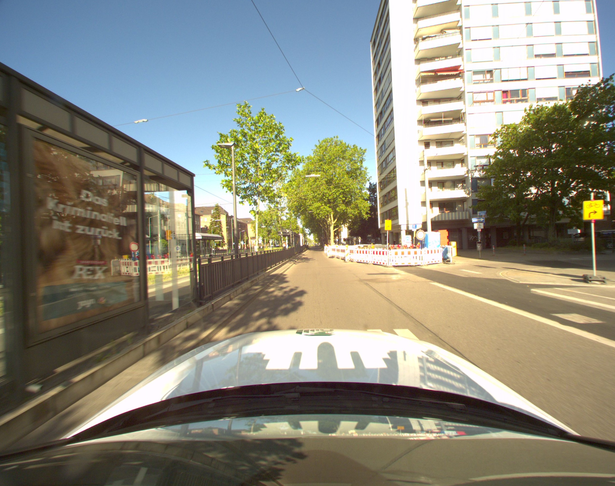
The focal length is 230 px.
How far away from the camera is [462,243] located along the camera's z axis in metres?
32.9

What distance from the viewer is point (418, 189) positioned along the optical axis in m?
31.0

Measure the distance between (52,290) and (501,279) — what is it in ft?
38.6

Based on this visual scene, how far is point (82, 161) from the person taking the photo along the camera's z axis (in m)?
2.49

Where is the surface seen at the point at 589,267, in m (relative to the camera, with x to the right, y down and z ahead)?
(13.12, 1.22, 10.86)

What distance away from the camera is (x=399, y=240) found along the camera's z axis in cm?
4046

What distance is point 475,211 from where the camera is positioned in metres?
29.4

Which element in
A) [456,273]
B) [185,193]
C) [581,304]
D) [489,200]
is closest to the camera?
[185,193]

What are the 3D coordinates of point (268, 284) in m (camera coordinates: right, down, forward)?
(-1.60, 1.55, 8.52)

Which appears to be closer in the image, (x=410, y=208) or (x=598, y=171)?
(x=598, y=171)

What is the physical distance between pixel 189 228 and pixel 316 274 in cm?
741

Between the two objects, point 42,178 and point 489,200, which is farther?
point 489,200

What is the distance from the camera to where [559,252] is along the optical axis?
58.5 feet

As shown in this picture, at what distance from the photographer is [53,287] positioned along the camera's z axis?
2160mm

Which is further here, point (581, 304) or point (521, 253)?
point (521, 253)

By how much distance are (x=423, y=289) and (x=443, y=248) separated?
42.1 feet

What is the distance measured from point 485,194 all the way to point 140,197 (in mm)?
29582

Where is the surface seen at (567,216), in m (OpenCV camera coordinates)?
(26.34, -2.58, 23.71)

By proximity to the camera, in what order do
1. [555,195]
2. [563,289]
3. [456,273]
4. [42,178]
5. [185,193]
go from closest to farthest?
[42,178], [185,193], [563,289], [456,273], [555,195]

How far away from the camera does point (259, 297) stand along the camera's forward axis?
6709 mm

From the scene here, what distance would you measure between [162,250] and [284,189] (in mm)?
56077

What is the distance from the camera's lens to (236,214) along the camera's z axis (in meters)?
7.60

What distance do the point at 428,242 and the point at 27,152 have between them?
20.3 meters
